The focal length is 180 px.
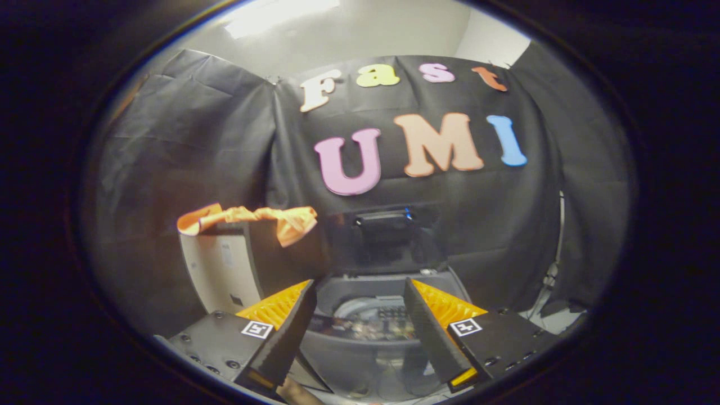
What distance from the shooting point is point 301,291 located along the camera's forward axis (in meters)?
0.12

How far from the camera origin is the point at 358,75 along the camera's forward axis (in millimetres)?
724

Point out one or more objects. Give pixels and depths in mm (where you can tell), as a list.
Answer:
- orange cloth (259, 214): 326 mm
- pale box-like stand (219, 270): 282 mm
- washing machine (388, 281)

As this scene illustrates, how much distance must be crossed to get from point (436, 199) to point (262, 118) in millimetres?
957

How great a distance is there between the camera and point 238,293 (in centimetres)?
28.0

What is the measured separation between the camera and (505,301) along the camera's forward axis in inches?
23.23

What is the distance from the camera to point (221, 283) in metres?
0.29

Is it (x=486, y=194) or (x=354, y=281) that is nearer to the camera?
(x=354, y=281)

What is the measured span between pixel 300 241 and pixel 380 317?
0.900 ft

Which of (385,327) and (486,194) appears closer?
(385,327)

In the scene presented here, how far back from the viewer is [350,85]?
733 millimetres

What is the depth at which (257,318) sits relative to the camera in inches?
2.90

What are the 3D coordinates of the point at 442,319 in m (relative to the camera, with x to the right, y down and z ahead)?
(0.044, 0.071, 0.080)

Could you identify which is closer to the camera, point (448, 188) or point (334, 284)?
point (334, 284)

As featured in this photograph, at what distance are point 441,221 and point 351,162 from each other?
1.482 ft

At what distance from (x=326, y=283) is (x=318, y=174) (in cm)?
54.1

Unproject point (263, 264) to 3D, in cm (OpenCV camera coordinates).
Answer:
(-18.2, 11.2, 28.2)

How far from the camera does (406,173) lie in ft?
2.20
